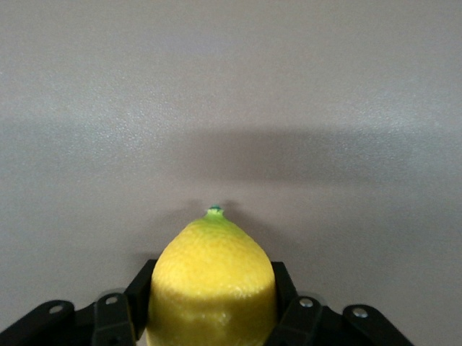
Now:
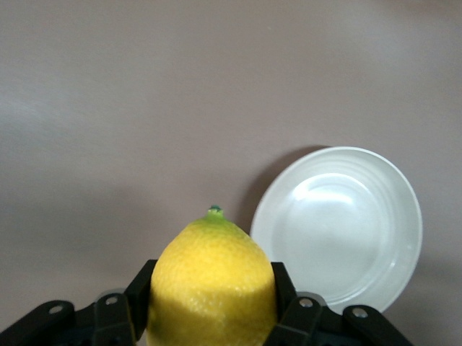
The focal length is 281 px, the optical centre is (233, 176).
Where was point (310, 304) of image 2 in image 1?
on the gripper
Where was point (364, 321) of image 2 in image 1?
on the gripper
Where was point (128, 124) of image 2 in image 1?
out of view
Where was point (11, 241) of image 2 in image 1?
[386, 293]
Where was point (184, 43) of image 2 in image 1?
out of view
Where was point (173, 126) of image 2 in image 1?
out of view
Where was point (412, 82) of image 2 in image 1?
out of view
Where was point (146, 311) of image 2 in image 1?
on the gripper
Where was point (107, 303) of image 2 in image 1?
on the gripper
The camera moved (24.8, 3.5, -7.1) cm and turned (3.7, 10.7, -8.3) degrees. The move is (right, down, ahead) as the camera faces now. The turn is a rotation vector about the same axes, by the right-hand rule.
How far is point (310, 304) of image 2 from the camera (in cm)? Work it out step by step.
In image 1: it moves with the camera, so can't triangulate
Estimated depth: about 11.1 cm
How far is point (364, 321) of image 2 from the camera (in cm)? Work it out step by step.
In image 1: it moves with the camera, so can't triangulate
Estimated depth: about 10.0 cm
